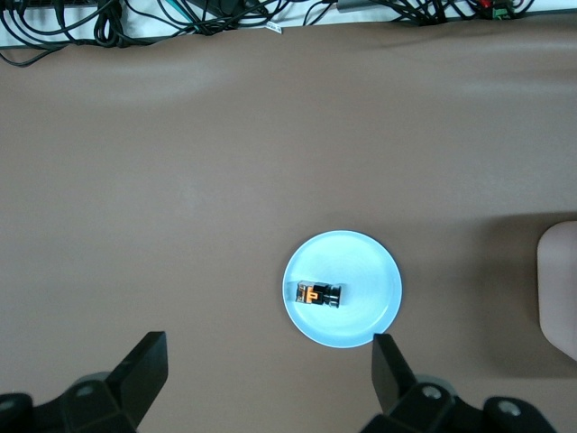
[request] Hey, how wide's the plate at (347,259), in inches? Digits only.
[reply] 7.4
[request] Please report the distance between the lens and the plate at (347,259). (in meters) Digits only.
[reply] 0.564
